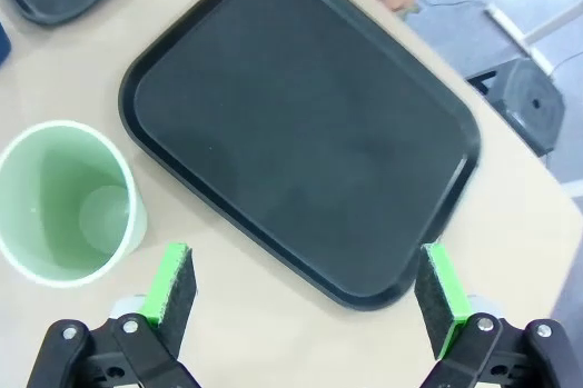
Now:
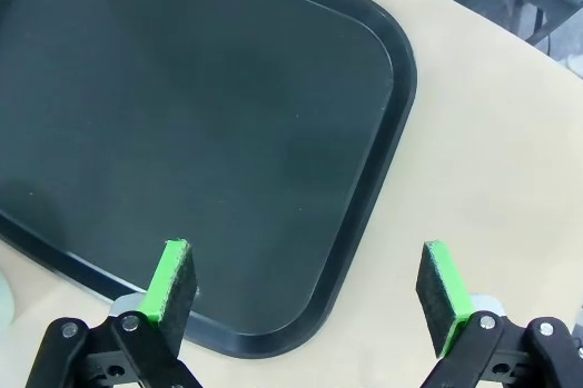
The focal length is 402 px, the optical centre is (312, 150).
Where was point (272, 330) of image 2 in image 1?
[367, 293]
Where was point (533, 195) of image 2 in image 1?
[524, 246]
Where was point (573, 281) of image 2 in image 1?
[539, 312]
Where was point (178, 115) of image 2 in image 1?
[344, 131]
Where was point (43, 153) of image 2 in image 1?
[230, 119]
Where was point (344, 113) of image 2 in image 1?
[437, 164]
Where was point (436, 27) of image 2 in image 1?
[490, 130]
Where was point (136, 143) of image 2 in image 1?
[310, 139]
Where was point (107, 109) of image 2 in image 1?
[294, 108]
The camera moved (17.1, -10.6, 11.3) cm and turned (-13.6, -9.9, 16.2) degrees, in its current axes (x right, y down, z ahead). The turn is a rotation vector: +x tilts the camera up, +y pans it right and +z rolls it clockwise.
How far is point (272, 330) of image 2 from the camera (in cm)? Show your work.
Same point in image 1: (367, 293)
Lens distortion: too large to triangulate
Depth by eye: about 26.4 cm
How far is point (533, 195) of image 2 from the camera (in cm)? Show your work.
Same point in image 1: (524, 246)
Lens distortion: too large to triangulate
Depth by eye: about 28.6 cm
